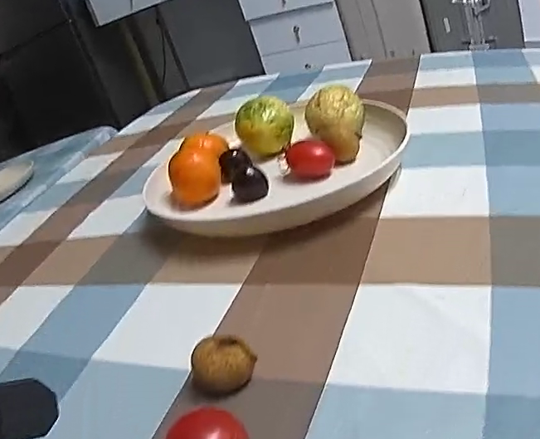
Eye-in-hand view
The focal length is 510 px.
| the point at (232, 143) observed depth | 45.4 cm. |
| the point at (422, 256) / the point at (232, 143) distance | 23.7 cm. |
| farther target (the point at (163, 7), the point at (487, 381)) | The point at (163, 7). |
| the point at (110, 76) camera distance | 226.1 cm. |
| the point at (422, 256)/the point at (444, 106) closer to camera | The point at (422, 256). |
